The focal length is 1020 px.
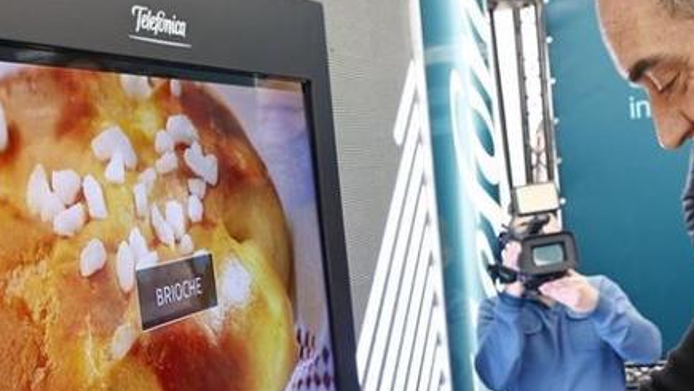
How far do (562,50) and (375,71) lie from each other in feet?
9.37

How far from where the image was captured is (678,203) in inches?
190

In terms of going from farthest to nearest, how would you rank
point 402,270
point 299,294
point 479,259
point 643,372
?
point 643,372 > point 479,259 > point 402,270 > point 299,294

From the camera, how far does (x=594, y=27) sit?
4868 millimetres

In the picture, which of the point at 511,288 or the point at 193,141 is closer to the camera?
the point at 193,141

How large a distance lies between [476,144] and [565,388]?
3.04ft

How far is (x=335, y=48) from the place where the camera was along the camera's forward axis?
81.6 inches

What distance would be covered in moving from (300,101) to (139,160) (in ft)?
1.18

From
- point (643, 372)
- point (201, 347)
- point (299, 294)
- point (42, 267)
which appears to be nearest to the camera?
point (42, 267)

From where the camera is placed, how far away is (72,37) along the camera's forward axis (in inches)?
34.2

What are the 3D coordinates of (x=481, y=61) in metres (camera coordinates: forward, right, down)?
(3.36, 0.44, -0.44)

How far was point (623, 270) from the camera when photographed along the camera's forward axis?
4943 mm

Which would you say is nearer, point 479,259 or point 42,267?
point 42,267

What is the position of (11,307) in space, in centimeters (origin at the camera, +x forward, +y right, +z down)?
(79, -25, 8)

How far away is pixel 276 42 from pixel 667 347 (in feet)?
13.9

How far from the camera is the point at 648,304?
491 centimetres

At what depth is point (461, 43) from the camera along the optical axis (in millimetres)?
2975

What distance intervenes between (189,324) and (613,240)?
13.8 ft

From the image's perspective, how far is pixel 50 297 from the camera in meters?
0.83

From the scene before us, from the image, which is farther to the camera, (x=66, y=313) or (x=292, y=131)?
(x=292, y=131)

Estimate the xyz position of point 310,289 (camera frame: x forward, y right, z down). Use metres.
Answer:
(1.28, -0.04, 0.12)

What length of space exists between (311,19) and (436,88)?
1.62 metres

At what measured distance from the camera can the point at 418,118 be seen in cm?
263
